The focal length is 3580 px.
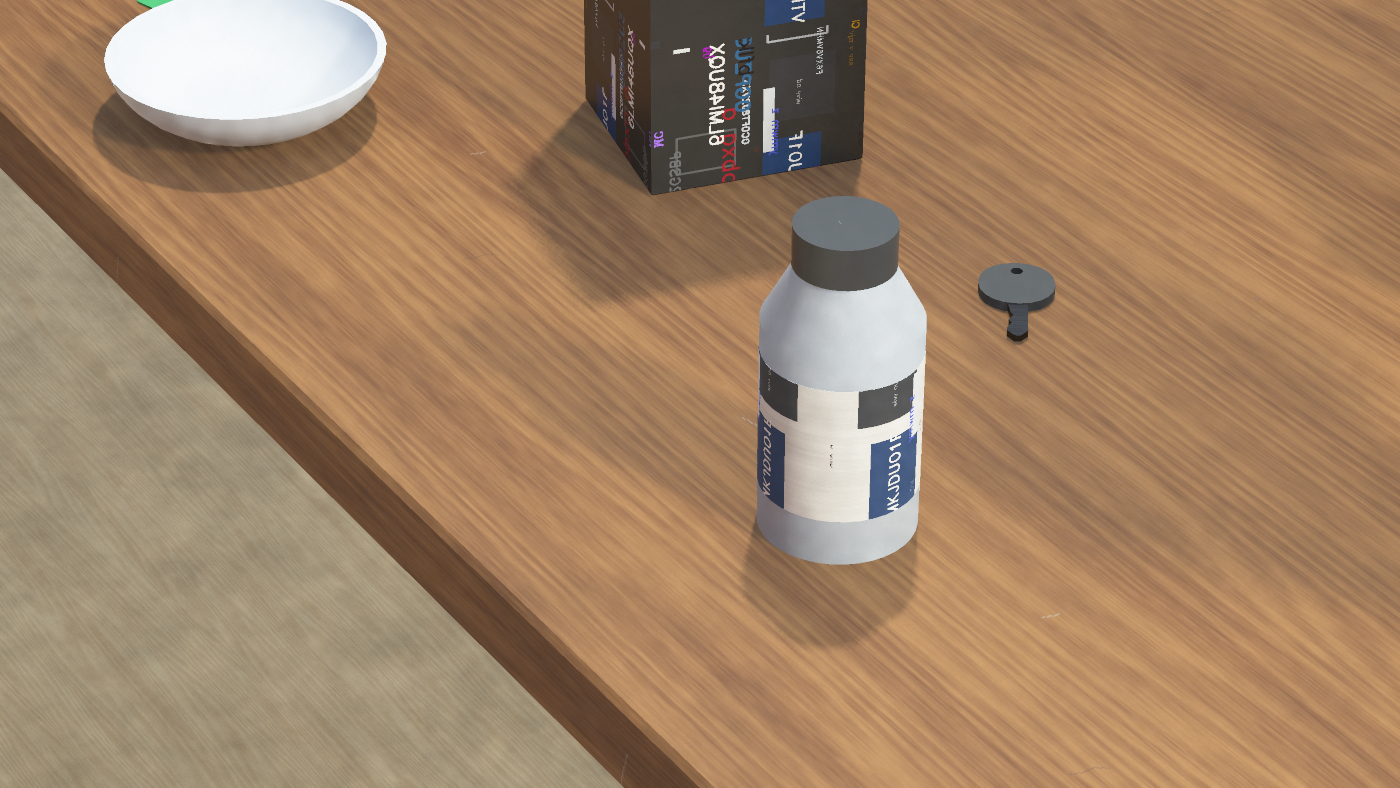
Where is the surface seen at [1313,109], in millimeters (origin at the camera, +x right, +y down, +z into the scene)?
(216, -100, 1258)

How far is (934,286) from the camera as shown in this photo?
115.8cm

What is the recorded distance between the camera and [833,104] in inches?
47.68

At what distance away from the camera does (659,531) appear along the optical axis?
1.044m

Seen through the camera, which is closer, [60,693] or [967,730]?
[967,730]

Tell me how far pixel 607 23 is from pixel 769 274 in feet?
0.379

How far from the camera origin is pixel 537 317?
1.142 meters

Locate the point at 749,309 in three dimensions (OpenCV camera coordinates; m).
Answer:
(0.016, -0.027, 1.146)

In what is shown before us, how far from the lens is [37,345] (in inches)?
93.85

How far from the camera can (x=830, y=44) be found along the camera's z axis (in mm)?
1198

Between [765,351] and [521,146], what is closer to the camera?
[765,351]

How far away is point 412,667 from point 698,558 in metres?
1.079

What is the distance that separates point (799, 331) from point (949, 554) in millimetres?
87

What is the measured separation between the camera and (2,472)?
226.0 centimetres

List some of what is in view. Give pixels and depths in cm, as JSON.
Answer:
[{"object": "key", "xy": [1016, 293], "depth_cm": 114.9}, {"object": "bowl", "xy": [245, 67], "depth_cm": 127.3}]

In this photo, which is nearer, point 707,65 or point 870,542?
point 870,542

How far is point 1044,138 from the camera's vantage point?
1.240 meters

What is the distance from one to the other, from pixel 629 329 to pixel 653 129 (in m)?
0.088
